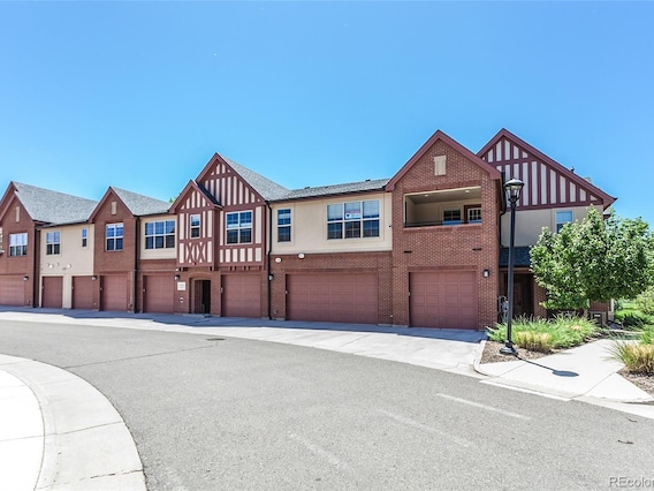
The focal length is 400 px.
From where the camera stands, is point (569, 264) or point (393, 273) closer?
point (569, 264)

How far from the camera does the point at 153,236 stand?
26040mm

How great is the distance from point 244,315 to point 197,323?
10.4 ft

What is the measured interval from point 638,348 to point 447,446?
6.56 metres

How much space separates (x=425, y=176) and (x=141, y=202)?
21489mm

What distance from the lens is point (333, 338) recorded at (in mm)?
15304

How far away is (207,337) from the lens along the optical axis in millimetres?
15399

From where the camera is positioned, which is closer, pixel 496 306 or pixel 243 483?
pixel 243 483

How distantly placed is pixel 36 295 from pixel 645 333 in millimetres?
36873

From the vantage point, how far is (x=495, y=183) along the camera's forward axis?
1752 cm

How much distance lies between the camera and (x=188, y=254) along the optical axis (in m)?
24.0

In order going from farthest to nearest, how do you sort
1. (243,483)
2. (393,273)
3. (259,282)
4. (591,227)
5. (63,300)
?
(63,300), (259,282), (393,273), (591,227), (243,483)

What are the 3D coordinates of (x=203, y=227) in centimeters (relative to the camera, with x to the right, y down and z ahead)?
(-736, -106, 2365)

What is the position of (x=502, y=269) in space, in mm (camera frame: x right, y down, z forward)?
(8122, 1095, 18894)

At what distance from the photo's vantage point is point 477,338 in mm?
15218

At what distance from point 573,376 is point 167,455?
856 cm

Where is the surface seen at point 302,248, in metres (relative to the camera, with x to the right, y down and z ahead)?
(-1.32, 0.15, 21.25)

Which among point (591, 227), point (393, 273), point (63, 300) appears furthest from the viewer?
point (63, 300)

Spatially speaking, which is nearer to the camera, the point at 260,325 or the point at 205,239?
the point at 260,325

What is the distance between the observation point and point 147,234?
86.3 feet

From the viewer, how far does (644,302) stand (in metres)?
23.9

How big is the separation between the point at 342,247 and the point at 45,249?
82.2 ft

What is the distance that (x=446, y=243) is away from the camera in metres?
17.7
